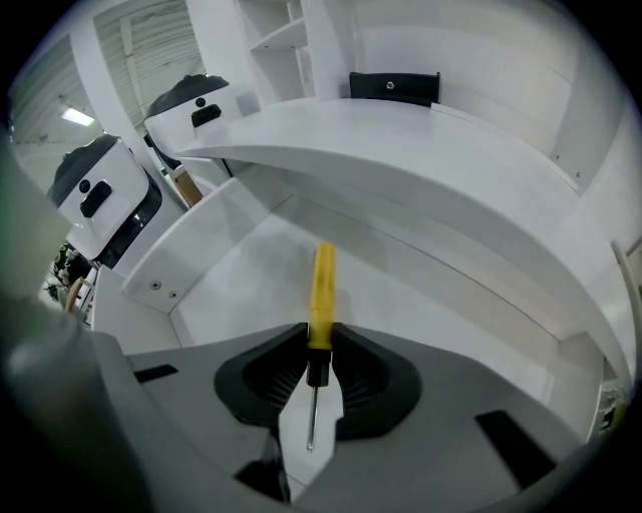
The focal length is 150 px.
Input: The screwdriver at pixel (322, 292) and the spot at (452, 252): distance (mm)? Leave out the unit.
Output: 148
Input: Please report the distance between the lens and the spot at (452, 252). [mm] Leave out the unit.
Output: 137
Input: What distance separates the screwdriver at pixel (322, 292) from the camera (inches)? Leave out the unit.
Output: 4.9
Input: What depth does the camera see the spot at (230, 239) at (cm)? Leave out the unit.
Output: 20.2
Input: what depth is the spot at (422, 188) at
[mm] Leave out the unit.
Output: 52
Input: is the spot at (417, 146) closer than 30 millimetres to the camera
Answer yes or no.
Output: No
